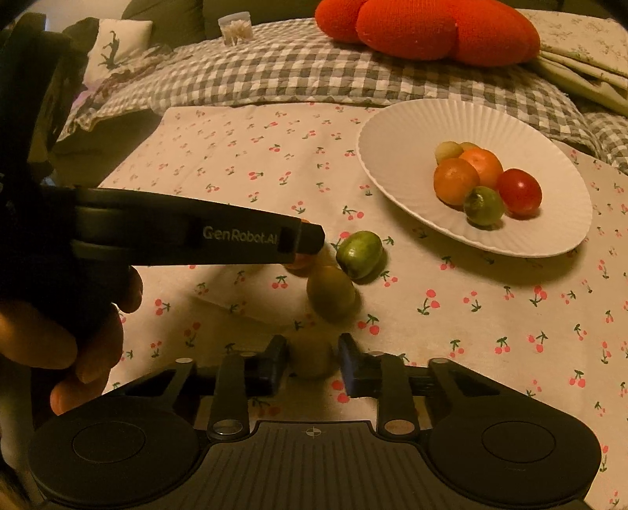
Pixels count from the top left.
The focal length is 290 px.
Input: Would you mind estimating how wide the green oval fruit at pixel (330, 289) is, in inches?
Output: 1.1 inches.
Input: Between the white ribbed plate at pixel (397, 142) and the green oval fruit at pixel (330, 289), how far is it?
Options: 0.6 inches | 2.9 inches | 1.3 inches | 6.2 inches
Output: 6.2 inches
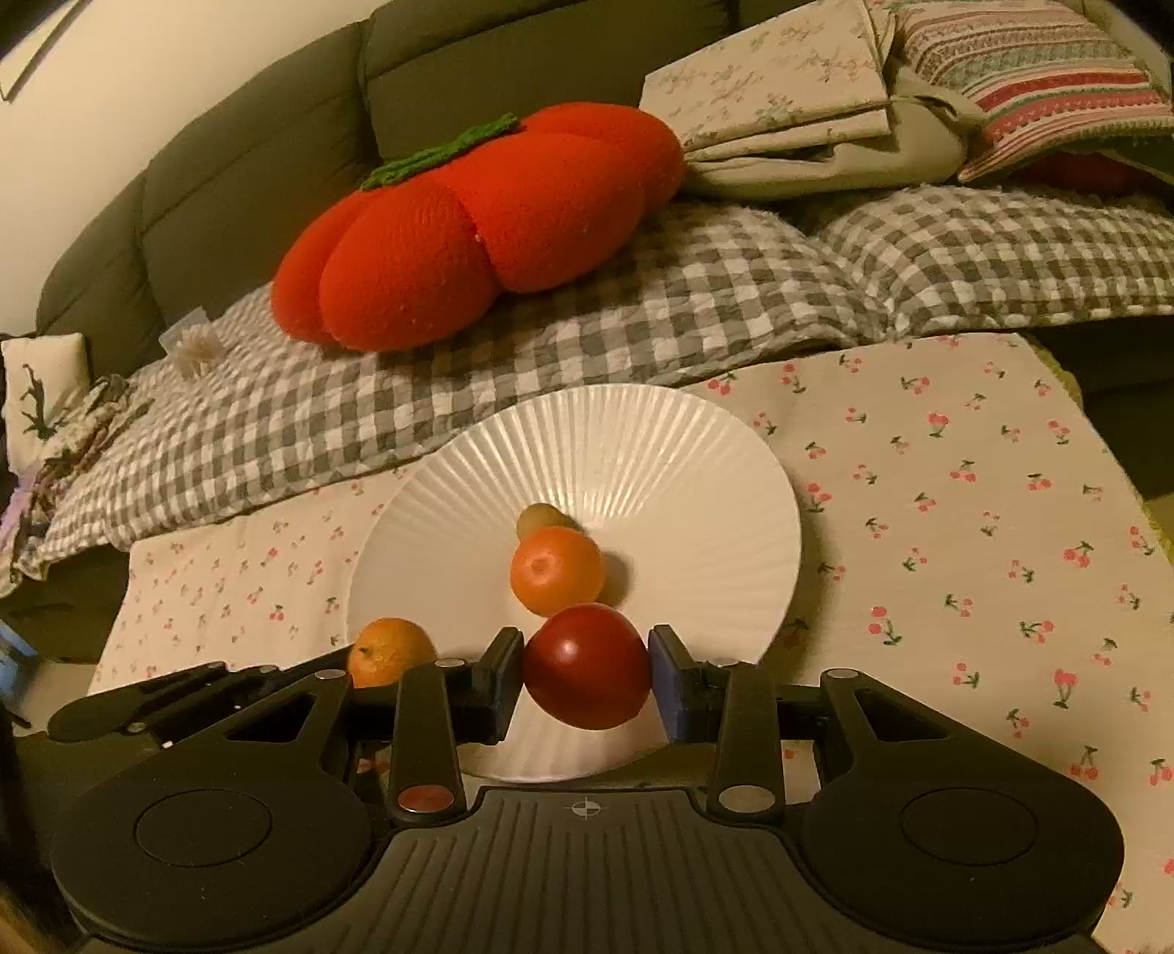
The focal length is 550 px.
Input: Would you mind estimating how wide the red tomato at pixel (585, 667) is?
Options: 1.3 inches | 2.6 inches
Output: 1.3 inches
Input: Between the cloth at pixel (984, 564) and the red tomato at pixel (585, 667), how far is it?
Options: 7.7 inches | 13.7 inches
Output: 7.7 inches
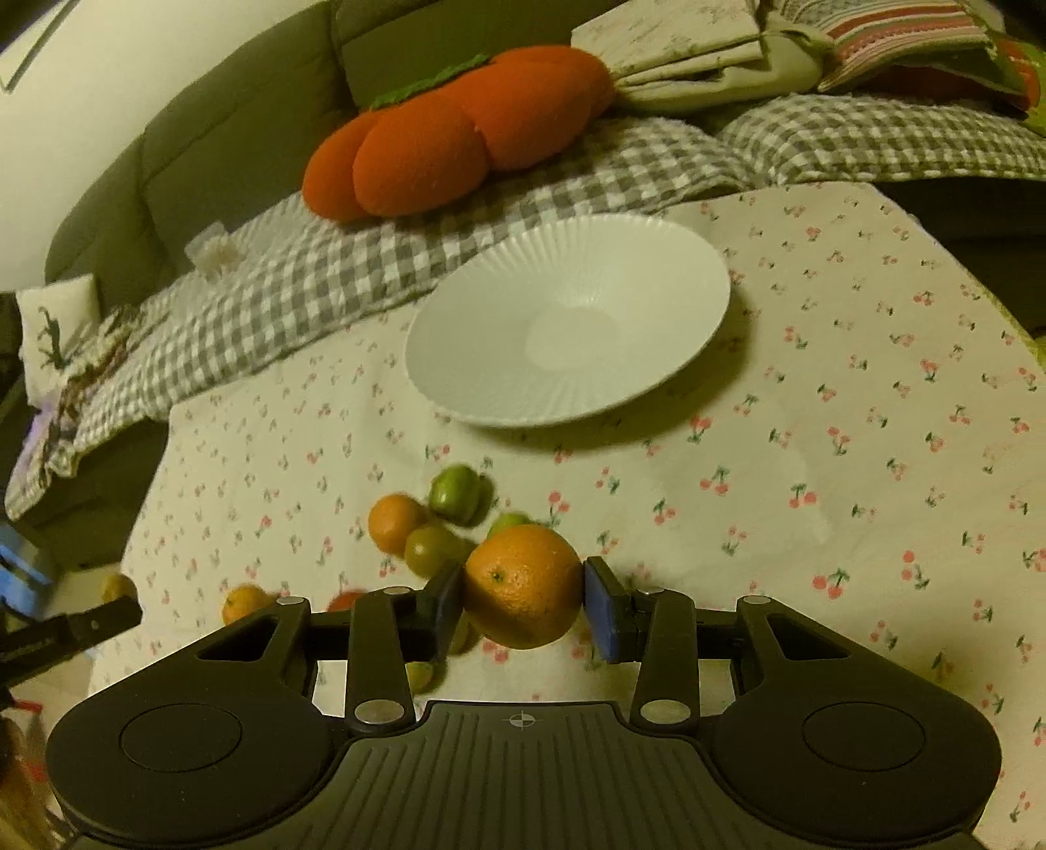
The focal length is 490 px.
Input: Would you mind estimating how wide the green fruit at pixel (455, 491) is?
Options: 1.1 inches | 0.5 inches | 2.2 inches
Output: 1.1 inches
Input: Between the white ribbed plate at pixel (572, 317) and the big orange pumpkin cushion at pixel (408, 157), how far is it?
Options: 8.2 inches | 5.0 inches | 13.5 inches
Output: 8.2 inches
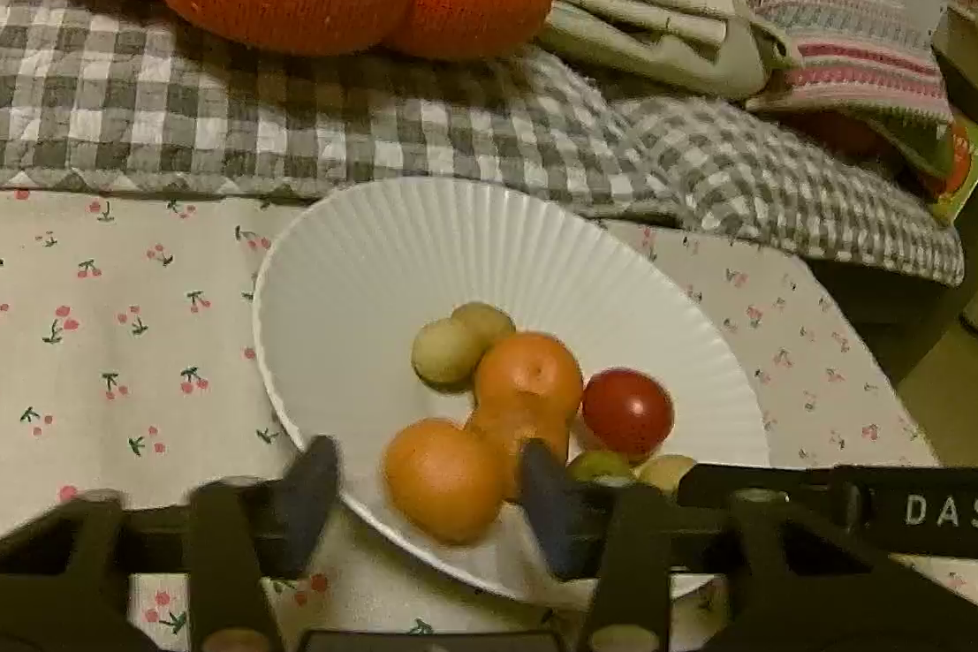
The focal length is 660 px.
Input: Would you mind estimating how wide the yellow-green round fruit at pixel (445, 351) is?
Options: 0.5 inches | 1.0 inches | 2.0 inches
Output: 1.0 inches
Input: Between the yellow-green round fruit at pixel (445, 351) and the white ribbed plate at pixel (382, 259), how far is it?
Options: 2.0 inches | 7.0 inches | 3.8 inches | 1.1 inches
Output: 2.0 inches
